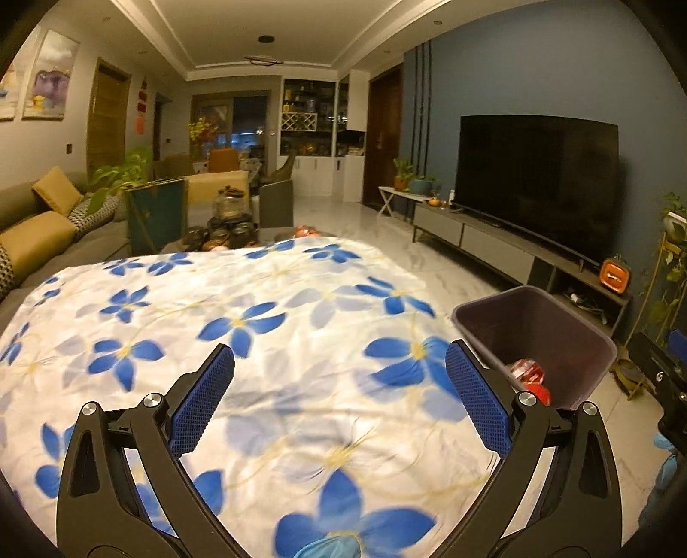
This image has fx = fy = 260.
the spot at (445, 150) vs the spot at (402, 125) farther = spot at (402, 125)
the spot at (545, 150) camera depth (m) = 1.13
the spot at (230, 291) or the spot at (434, 207) in front = spot at (230, 291)
closer: the spot at (393, 254) or the spot at (406, 494) = spot at (406, 494)
dist the spot at (445, 150) to the spot at (230, 291) (m) = 2.60
